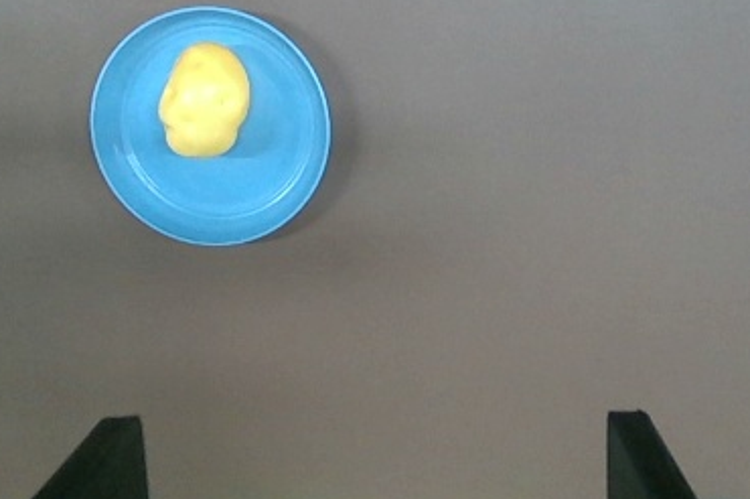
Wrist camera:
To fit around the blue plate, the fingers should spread 20 centimeters.
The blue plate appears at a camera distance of 66 centimeters.
